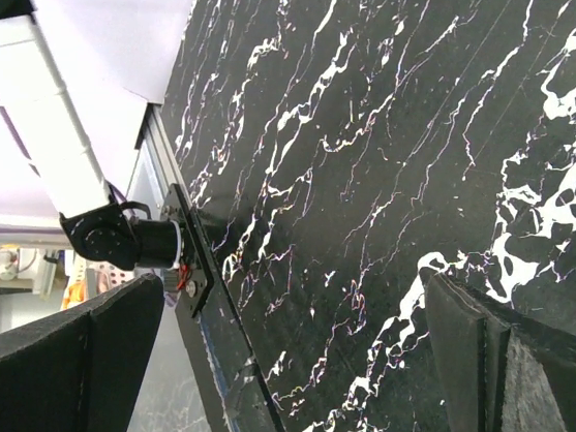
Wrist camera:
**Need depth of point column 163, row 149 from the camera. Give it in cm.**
71.5

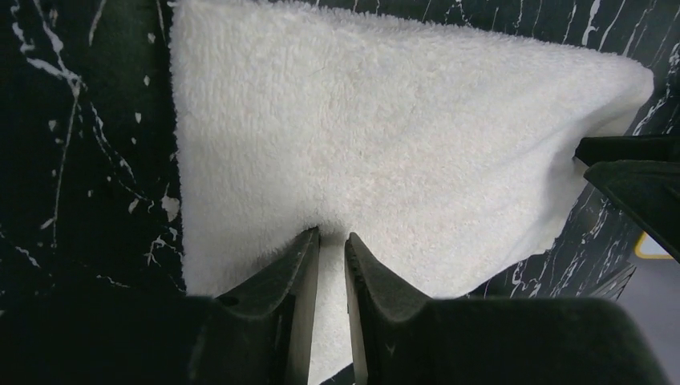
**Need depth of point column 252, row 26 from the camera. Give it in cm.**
9.6

